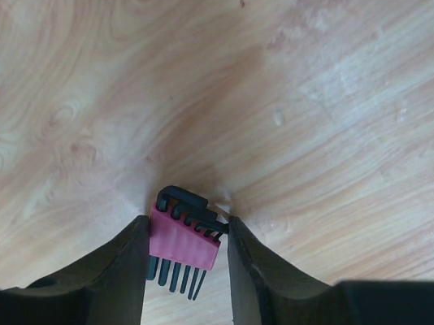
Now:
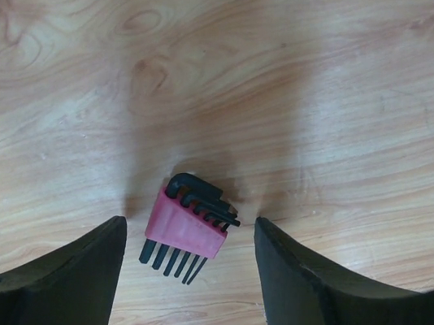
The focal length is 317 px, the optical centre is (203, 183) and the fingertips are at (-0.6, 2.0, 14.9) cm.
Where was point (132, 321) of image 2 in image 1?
out of view
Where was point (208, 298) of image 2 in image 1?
out of view
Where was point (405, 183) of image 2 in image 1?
[344, 176]
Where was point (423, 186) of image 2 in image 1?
[363, 174]
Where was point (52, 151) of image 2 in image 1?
[41, 231]
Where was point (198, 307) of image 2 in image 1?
out of view
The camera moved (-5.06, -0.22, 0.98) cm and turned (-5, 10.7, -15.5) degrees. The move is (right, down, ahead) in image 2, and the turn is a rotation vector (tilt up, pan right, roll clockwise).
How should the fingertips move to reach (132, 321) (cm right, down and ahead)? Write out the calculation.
Match in image 1: out of view, so can't triangulate
Depth ≈ 20.6 cm
Right of the camera = (x − centre x) × depth / focal length = (132 − 203) × 20.6 / 317 = -4.6 cm
Down from the camera = (y − centre y) × depth / focal length = (321 − 183) × 20.6 / 317 = 9.0 cm
Offset = (right, down, depth) − fingertips = (-4.6, 9.0, 20.6) − (-0.6, 2.0, 14.9) = (-4.0, 7.0, 5.7) cm
If I closed now, would that point be between the fingertips? no
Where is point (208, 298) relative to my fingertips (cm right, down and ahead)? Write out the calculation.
Match in image 1: out of view, so can't triangulate
Depth ≈ 18.5 cm
Right of the camera = (x − centre x) × depth / focal length = (208 − 203) × 18.5 / 317 = 0.3 cm
Down from the camera = (y − centre y) × depth / focal length = (298 − 183) × 18.5 / 317 = 6.7 cm
Offset = (right, down, depth) − fingertips = (0.3, 6.7, 18.5) − (-0.6, 2.0, 14.9) = (0.9, 4.7, 3.6) cm
If I closed now, would that point be between the fingertips? no
